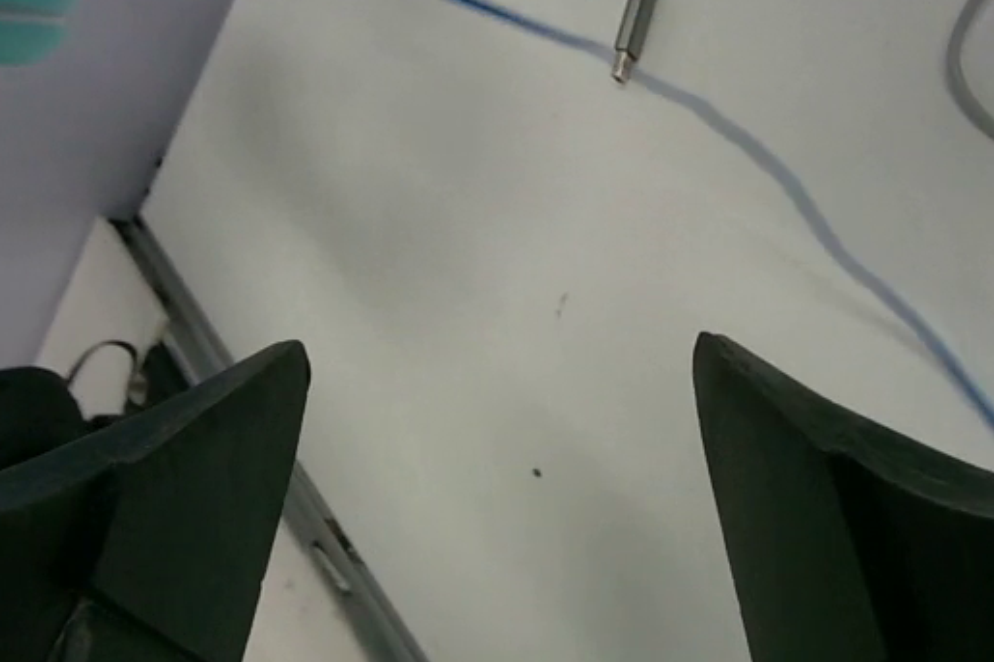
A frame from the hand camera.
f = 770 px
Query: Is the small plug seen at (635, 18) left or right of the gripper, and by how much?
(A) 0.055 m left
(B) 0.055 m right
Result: (B) 0.055 m right
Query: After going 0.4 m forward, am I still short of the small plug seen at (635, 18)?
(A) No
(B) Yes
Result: (A) No
